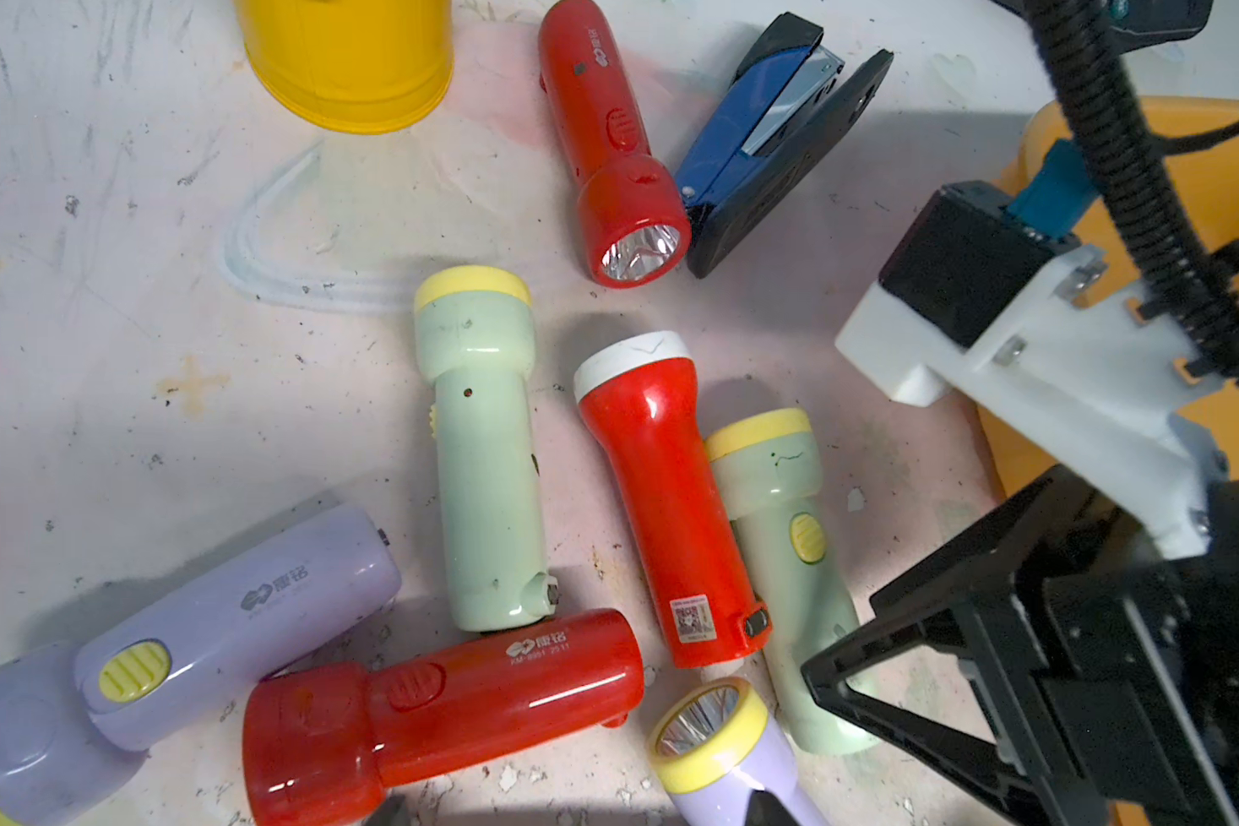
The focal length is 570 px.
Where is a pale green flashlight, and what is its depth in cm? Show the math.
Location: (474, 317)
Endpoints: (468, 266), (501, 629)
Span in the image = sqrt((501 - 468)**2 + (629 - 266)**2) = 364 px
Actual span ~ 11.9 cm
Distance from the camera = focal length * actual span / span in the image = 570 * 11.9 / 364 = 18.6 cm
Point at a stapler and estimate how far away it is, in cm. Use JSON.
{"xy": [784, 116], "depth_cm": 28.2}
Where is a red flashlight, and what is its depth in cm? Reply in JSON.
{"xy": [632, 212], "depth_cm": 23.0}
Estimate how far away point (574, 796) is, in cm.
21.2
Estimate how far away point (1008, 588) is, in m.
0.137
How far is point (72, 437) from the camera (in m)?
0.205
